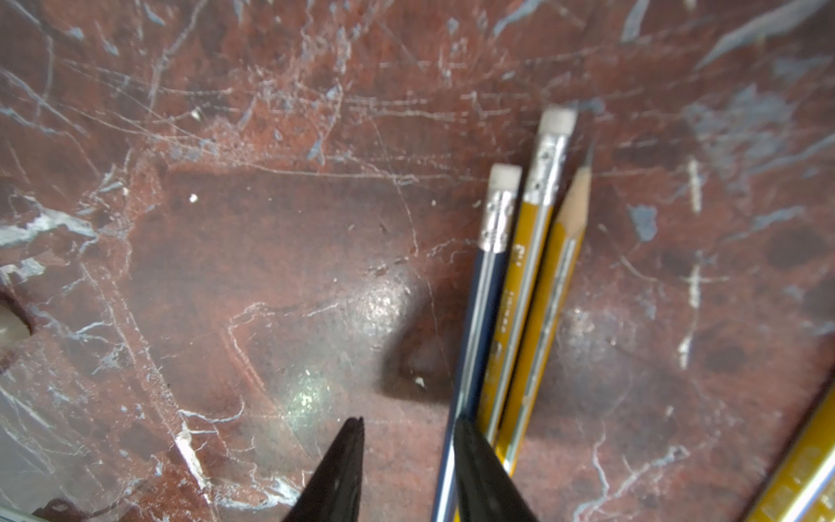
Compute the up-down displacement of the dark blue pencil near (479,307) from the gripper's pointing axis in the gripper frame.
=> up: 4.0 centimetres
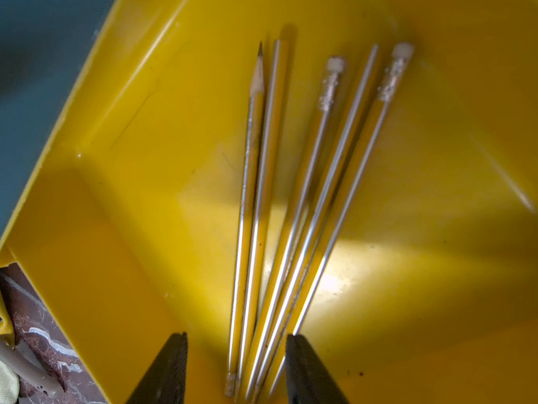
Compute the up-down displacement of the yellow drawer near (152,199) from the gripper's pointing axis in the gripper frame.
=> up: 1.2 centimetres
